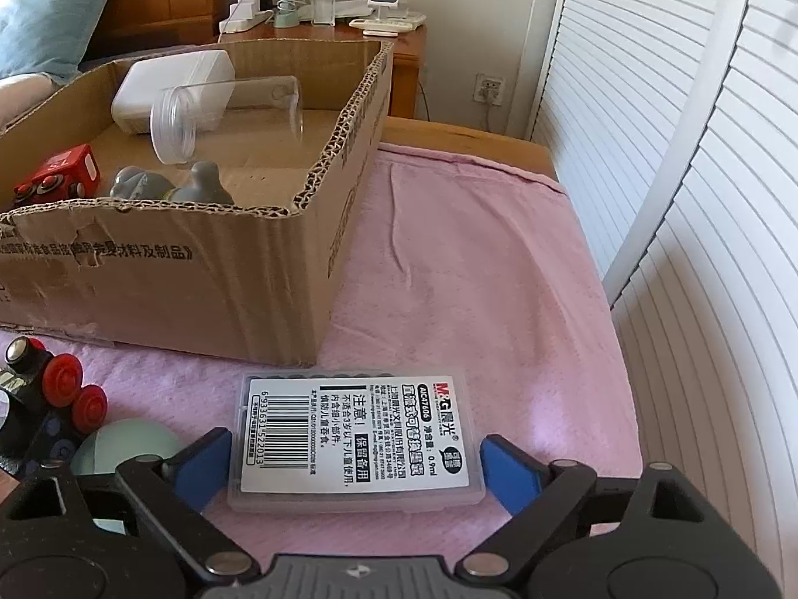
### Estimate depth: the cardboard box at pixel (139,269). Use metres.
0.133 metres

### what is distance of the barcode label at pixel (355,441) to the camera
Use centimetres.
14.9 centimetres

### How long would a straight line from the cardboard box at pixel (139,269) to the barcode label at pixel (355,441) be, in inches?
3.8 inches

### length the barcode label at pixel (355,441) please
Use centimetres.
7.8 centimetres

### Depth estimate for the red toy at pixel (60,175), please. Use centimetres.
19.8 centimetres

